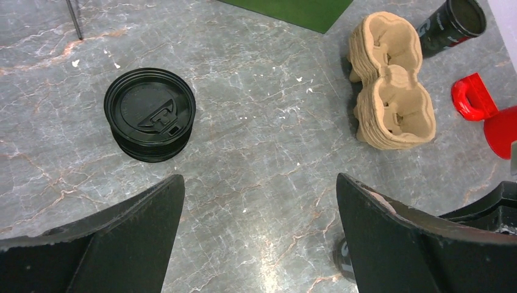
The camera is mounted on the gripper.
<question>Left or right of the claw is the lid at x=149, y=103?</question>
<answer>To center on the lid at x=149, y=103, the arm must translate left.</answer>
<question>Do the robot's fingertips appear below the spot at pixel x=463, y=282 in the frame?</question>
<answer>No.</answer>
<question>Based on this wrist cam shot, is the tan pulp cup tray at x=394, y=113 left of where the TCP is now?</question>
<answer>No</answer>
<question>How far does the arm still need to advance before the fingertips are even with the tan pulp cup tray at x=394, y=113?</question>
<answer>To be level with the tan pulp cup tray at x=394, y=113, the gripper must still advance 23.2 centimetres.</answer>
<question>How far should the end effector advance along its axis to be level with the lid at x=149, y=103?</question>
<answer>The along-axis distance from the fingertips to the lid at x=149, y=103 works out to 14.4 centimetres.</answer>
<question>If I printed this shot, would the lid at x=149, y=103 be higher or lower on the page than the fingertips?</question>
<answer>In the shot, the lid at x=149, y=103 appears higher than the fingertips.</answer>
